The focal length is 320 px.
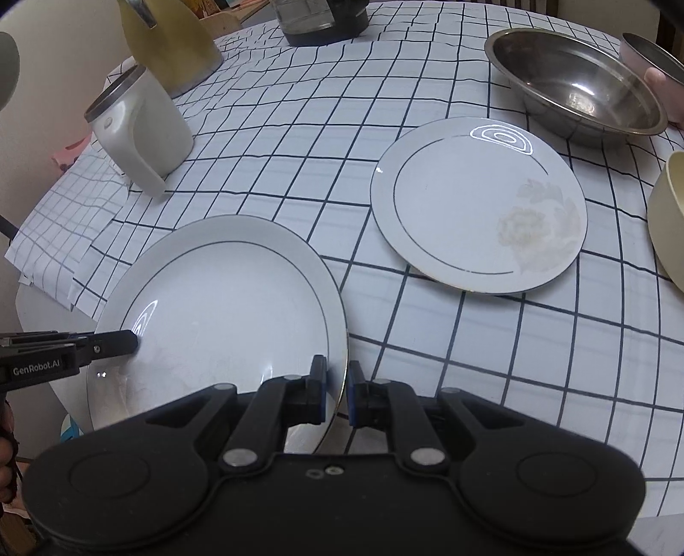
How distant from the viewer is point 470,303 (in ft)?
0.59

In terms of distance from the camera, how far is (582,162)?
0.621 ft

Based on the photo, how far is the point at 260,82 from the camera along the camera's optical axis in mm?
364

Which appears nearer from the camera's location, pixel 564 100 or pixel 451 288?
pixel 451 288

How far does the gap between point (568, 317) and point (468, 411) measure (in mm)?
136

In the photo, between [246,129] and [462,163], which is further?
[246,129]

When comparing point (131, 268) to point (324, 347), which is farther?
point (131, 268)

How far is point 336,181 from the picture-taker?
245 millimetres

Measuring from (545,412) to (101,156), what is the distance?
66.6 centimetres

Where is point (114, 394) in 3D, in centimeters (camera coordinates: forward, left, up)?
(18.2, 16.1, -7.5)

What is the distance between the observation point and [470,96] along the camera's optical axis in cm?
24.8

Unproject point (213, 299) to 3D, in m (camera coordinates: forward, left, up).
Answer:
(0.198, 0.080, -0.005)

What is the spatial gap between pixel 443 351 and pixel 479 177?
5.23 inches

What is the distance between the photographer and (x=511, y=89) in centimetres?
23.9

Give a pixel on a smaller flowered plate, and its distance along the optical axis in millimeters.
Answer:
[475,205], 202 millimeters

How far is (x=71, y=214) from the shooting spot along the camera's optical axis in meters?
0.35

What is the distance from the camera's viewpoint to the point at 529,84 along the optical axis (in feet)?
0.76

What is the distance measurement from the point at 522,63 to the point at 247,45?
495 millimetres

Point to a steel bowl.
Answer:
[573,86]
